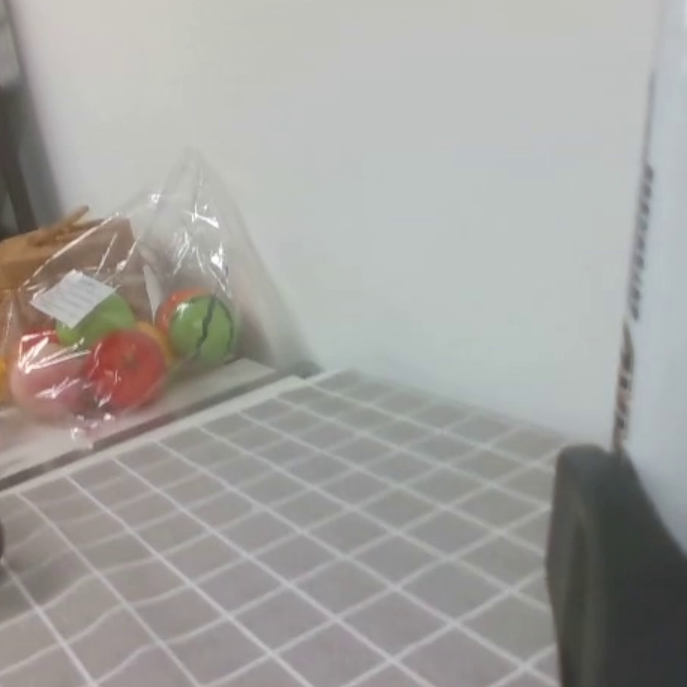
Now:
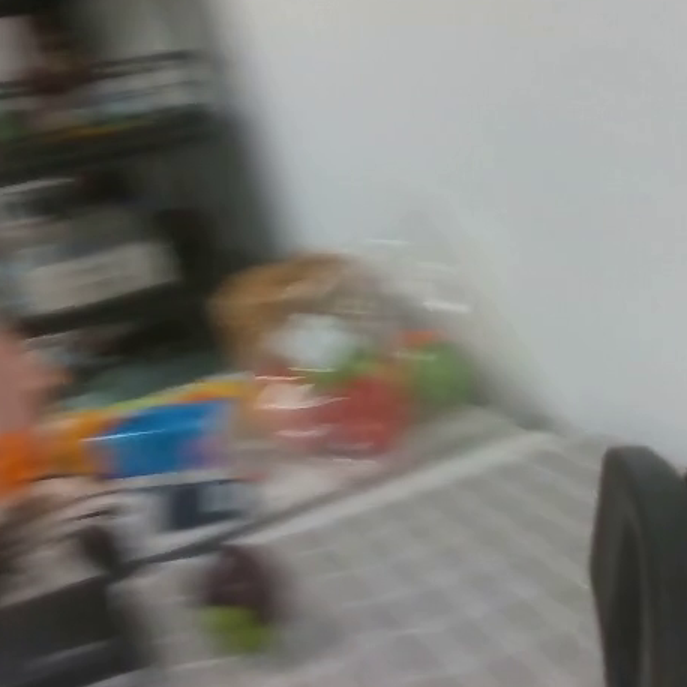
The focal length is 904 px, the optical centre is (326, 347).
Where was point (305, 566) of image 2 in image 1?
[38, 515]
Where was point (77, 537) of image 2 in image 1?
out of view
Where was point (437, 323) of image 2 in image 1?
[201, 279]
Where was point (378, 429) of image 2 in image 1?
[135, 383]
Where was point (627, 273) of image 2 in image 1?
[367, 204]
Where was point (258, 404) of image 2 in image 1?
[4, 366]
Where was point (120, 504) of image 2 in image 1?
out of view
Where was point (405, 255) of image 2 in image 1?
[167, 212]
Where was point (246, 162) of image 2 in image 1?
[5, 130]
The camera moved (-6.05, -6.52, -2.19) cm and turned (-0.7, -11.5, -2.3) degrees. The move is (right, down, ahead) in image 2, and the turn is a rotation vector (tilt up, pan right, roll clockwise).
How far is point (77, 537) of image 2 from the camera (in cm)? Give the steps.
Match in image 1: out of view, so can't triangulate
Estimated depth ~ 84.5 cm
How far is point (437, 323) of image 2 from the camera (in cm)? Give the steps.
Match in image 1: (201, 279)
Lens distortion: small
With the camera's turn undone = (201, 279) rotated by (0.7, 11.5, 2.3) degrees = (386, 267)
Parallax in y = 267 - 323 = -56 px
Pixels from centre = 267 - 347 = -80 px
Depth = (focal length * move down - pixels from centre * move ahead) / parallax = (904 * (-6.52) - (-80) * (-2.19)) / (-56) = (-5894.08 - 175.2) / (-56) = -6069.28 / (-56) = 108.4 cm
